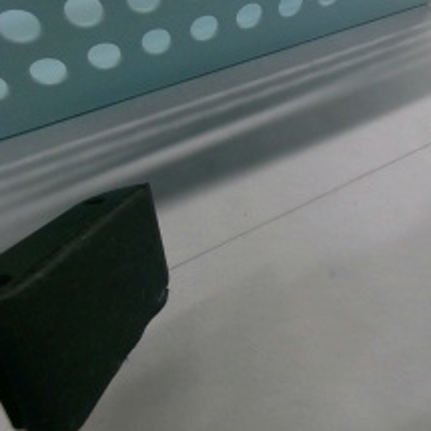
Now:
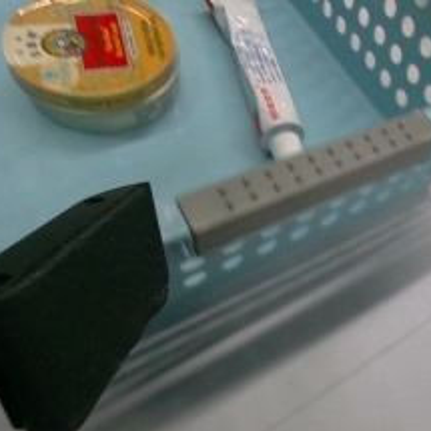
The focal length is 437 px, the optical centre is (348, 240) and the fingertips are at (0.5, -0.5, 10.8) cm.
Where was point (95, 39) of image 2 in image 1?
out of view
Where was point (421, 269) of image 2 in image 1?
[415, 93]
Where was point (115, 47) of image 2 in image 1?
out of view
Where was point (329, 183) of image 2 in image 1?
out of view
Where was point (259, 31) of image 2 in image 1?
out of view
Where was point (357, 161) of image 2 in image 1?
out of view
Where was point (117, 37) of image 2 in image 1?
out of view
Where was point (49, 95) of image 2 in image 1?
out of view
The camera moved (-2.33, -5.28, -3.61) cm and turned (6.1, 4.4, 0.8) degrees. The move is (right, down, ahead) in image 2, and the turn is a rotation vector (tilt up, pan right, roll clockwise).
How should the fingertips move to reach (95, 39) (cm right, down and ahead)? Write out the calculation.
Same point in image 1: out of view, so can't triangulate
Depth ≈ 19.5 cm
Right of the camera ≈ -11.5 cm
Down from the camera ≈ -9.1 cm
Offset = (right, down, depth) - fingertips = (-11.5, -9.1, 19.5) - (0.5, -0.5, 10.8) = (-12.0, -8.6, 8.7) cm
Between the fingers? no
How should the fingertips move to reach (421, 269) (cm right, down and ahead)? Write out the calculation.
Same point in image 1: (415, 93)
Lens distortion: small
Corrected for the turn = (415, 93) rotated by (-6.1, -4.4, -0.8) degrees = (378, 144)
Parallax in y = 144 - 269 = -125 px
Pixels from centre = 144 - 240 = -96 px
Depth = (focal length · move down - pixels from centre · move ahead) / parallax = (437 · (-5.28) - (-96) · (-3.61)) / (-125) = (-2307.36 - 346.56) / (-125) = -2653.92 / (-125) = 21.2 cm
Right of the camera = (x - centre x) · depth / focal length = (421 - 348) · 21.2 / 437 = 3.5 cm
Down from the camera = (y - centre y) · depth / focal length = (269 - 240) · 21.2 / 437 = 1.4 cm
Offset = (right, down, depth) - fingertips = (3.5, 1.4, 21.2) - (0.5, -0.5, 10.8) = (3.0, 1.9, 10.4) cm
Between the fingers? no
